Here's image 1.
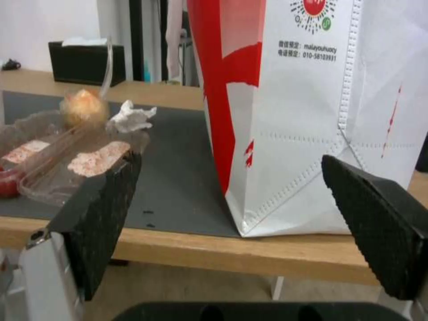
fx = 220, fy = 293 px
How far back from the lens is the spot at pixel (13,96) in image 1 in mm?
about 586 millimeters
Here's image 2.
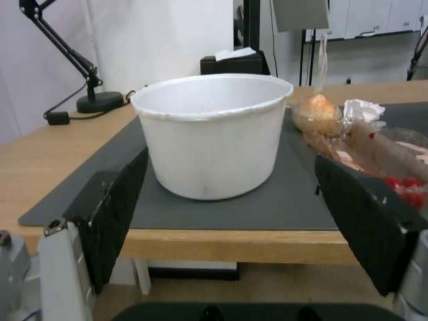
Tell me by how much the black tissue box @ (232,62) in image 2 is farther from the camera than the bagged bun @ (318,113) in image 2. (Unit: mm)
about 260 millimeters
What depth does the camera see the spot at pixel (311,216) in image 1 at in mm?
about 255 millimeters
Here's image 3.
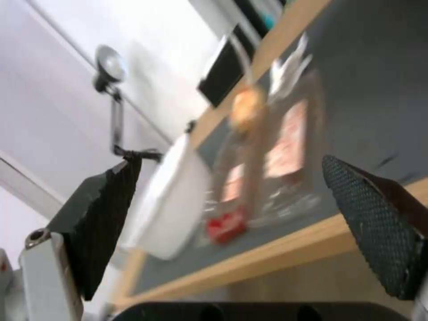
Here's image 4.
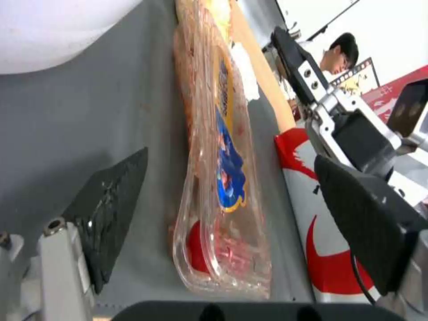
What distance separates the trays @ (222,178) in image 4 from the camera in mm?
about 144 millimeters
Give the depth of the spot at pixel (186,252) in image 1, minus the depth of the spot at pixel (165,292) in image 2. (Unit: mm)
-862 millimeters
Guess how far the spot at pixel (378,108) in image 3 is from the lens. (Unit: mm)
about 227 millimeters
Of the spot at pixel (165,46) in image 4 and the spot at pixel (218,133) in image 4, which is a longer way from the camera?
the spot at pixel (165,46) in image 4
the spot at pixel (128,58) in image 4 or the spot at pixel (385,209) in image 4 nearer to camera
the spot at pixel (385,209) in image 4
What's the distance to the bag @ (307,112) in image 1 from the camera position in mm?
about 225 millimeters
